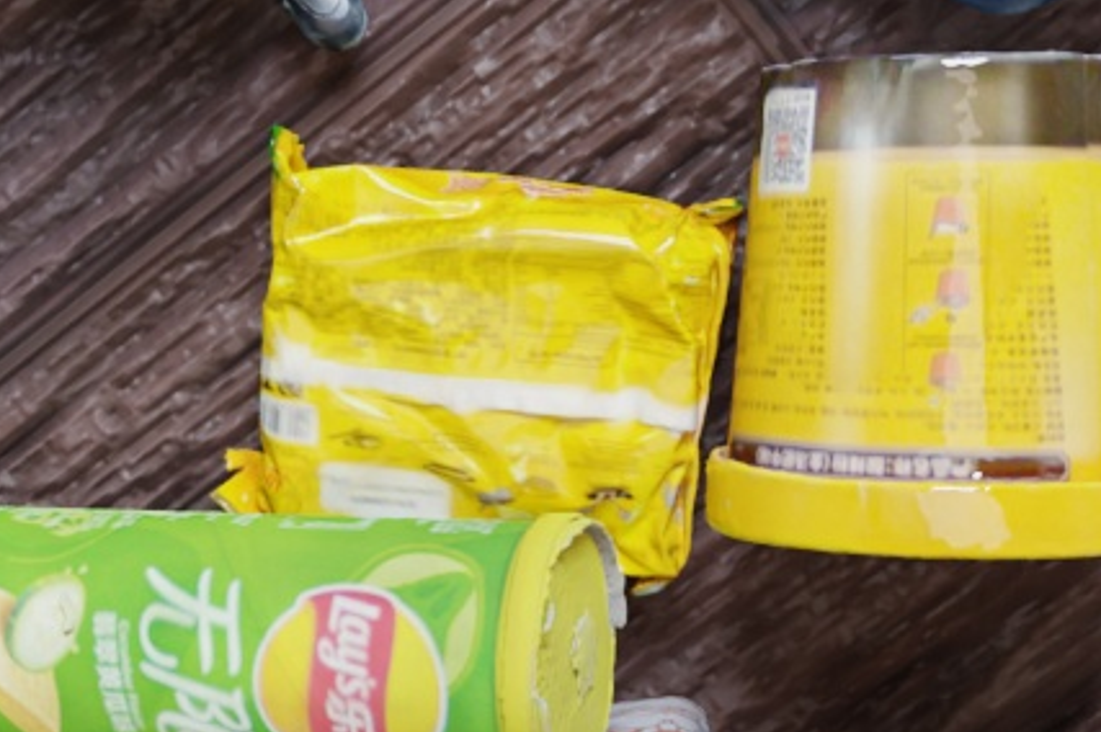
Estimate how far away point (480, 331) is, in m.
0.599
